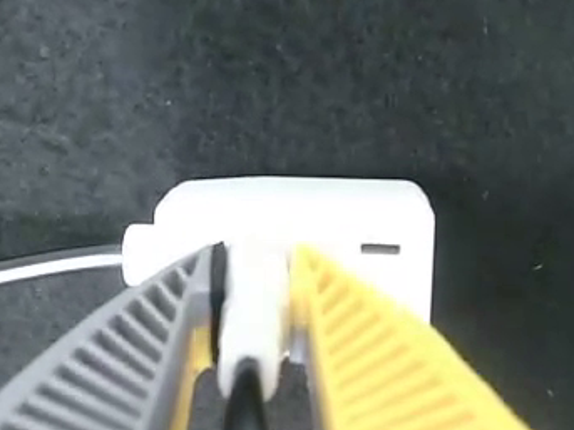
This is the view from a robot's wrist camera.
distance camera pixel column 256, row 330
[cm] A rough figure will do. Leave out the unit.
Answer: 12
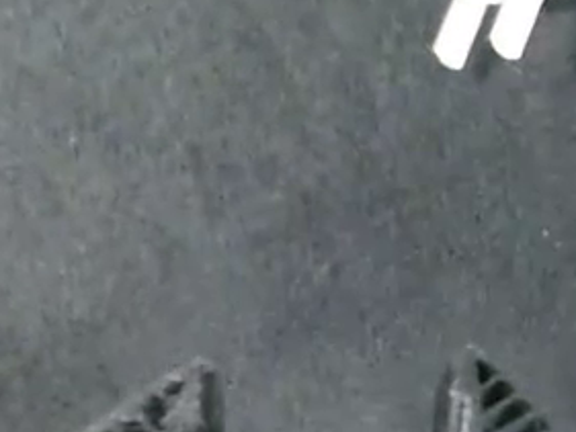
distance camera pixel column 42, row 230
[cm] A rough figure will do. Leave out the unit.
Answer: 16
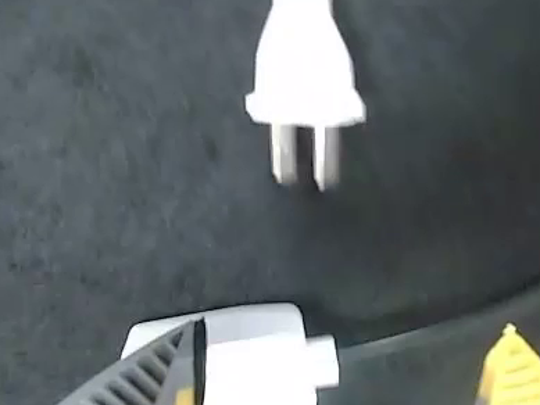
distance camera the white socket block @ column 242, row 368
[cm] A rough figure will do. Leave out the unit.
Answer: 16
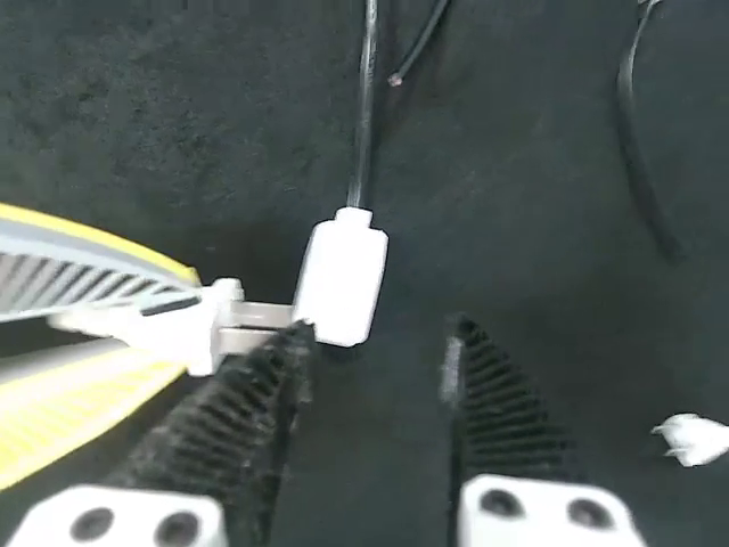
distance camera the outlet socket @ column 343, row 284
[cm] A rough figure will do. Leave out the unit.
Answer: 22
